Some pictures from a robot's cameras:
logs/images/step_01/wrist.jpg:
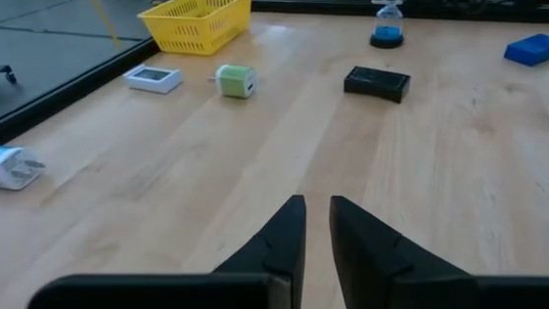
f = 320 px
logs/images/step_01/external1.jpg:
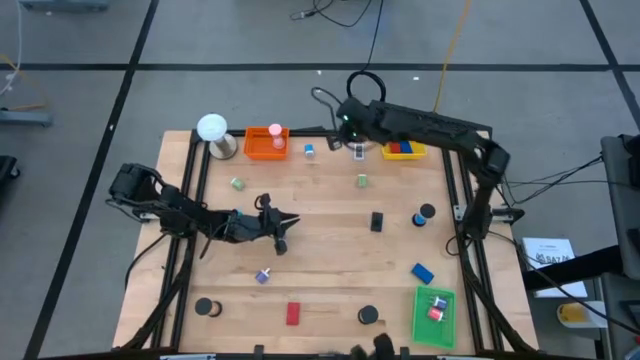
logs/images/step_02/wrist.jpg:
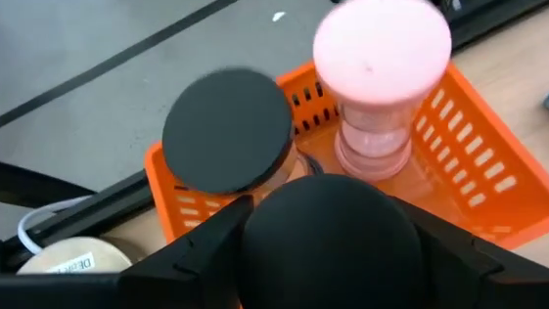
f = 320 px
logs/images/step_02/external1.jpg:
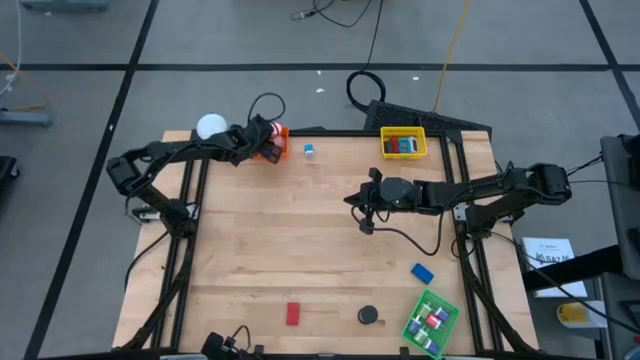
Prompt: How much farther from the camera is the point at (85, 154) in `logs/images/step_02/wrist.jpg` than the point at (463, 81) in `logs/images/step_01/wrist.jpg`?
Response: 103.5 cm

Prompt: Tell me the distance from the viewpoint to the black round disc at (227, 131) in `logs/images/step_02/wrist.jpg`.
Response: 10.1 cm

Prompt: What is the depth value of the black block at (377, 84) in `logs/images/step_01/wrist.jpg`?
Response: 31.6 cm

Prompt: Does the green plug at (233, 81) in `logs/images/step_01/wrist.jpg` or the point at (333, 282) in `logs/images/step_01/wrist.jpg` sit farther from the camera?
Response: the green plug at (233, 81) in `logs/images/step_01/wrist.jpg`

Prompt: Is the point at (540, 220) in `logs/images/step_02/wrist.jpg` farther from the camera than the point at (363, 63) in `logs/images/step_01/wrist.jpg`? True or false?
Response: false

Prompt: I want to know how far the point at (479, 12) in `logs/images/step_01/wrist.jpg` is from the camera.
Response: 45.7 cm

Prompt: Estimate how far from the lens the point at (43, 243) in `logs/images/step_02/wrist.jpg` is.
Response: 20.6 cm

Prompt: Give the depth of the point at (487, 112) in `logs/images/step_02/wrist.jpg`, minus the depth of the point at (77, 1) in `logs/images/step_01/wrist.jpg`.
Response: -429.6 cm

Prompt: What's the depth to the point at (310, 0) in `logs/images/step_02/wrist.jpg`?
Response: 132.8 cm

